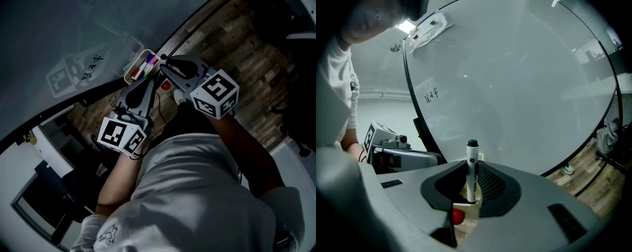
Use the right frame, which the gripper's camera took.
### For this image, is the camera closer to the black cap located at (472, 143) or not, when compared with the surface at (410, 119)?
yes

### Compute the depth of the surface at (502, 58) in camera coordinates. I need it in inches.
I'd say 4.9 inches.

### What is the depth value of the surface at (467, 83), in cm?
Approximately 15.2 centimeters.

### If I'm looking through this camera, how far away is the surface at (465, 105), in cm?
About 16.2 centimeters.

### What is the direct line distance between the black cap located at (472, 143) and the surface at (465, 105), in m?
Estimated: 0.091 meters.

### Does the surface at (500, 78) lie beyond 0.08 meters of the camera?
yes

